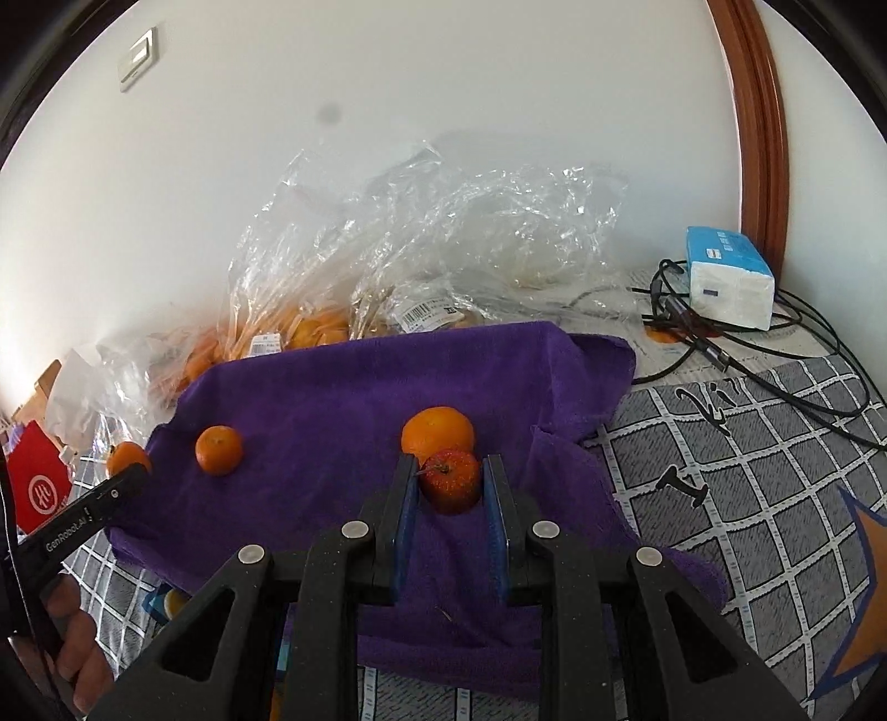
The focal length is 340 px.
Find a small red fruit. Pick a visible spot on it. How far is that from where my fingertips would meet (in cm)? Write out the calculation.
Where the fingertips would meet: at (453, 472), depth ≈ 12.9 cm
Small red fruit: at (448, 480), depth ≈ 11.0 cm
Ahead = object depth − fingertip depth = 11.0 − 12.9 = -1.9 cm
Right of the fingertips ≈ -0.2 cm
Down from the fingertips ≈ -0.3 cm
Straight-line distance = √(ahead² + right² + down²) = √((-1.9)² + (-0.2)² + (-0.3)²) = 1.9 cm
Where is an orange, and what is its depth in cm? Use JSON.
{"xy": [438, 432], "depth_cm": 17.8}
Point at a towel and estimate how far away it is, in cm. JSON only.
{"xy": [332, 400], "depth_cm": 26.0}
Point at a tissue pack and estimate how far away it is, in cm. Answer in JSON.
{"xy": [729, 278], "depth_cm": 21.6}
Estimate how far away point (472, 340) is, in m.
0.239
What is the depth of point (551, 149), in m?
0.296
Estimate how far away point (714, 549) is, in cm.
10.8
